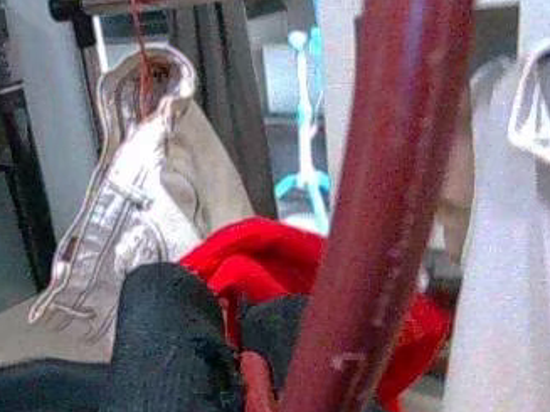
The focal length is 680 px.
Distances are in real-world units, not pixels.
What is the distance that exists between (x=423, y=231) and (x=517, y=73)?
19.90 inches

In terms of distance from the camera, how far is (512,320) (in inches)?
23.10

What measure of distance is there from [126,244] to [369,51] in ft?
1.887

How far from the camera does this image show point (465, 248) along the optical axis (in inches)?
25.13

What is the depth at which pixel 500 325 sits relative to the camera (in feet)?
1.969

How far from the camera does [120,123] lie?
73.4 centimetres

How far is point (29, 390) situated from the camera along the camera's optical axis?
152 mm

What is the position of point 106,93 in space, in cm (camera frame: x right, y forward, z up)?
(-18.7, 72.9, 12.4)

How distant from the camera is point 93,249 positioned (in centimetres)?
62.7

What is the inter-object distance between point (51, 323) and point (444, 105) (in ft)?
2.272

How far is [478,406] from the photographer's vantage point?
2.103 feet

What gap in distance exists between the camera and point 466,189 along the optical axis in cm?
63.2

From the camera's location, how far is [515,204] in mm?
553

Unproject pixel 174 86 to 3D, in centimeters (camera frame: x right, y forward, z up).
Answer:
(-10.7, 69.6, 12.3)

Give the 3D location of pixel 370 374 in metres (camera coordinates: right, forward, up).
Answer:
(0.008, 0.057, -0.014)
